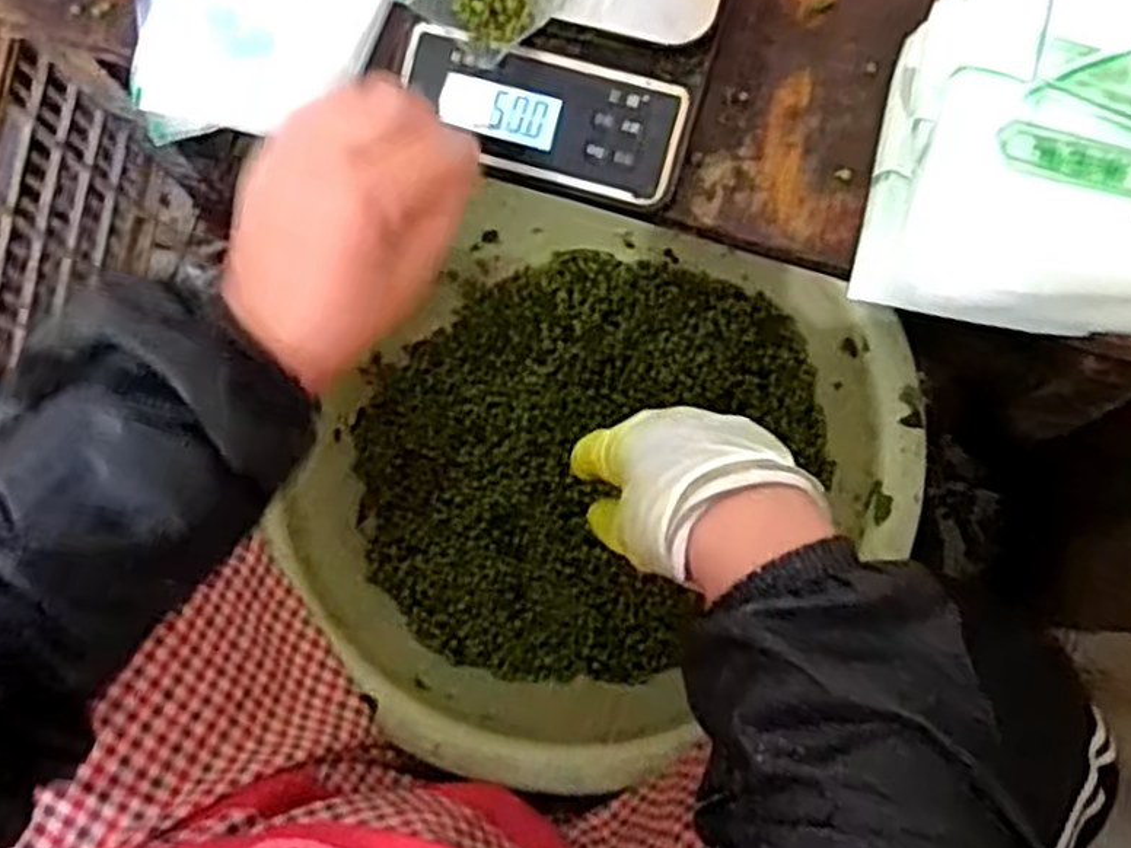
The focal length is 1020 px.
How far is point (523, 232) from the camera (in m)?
0.571
